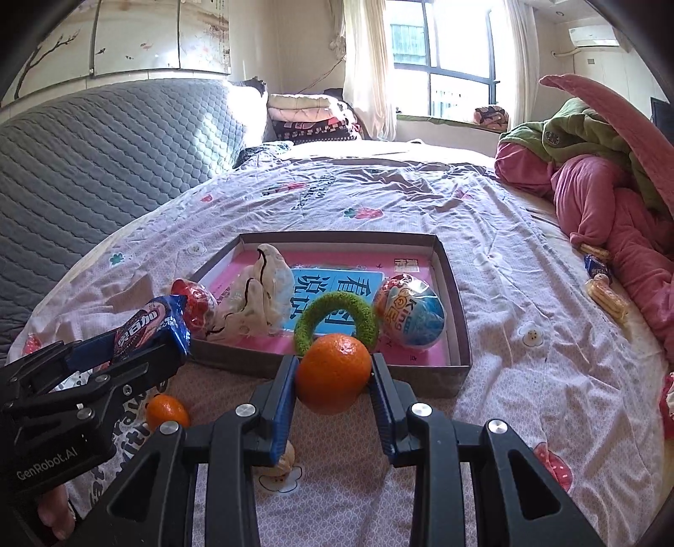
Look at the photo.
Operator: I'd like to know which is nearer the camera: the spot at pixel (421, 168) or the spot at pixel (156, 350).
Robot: the spot at pixel (156, 350)
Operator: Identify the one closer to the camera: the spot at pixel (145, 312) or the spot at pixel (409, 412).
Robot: the spot at pixel (409, 412)
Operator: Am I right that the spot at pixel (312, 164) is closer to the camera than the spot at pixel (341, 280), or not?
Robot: nope
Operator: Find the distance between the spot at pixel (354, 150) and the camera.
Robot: 1.118 m
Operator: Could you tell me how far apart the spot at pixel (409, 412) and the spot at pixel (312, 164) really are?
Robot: 0.932 m
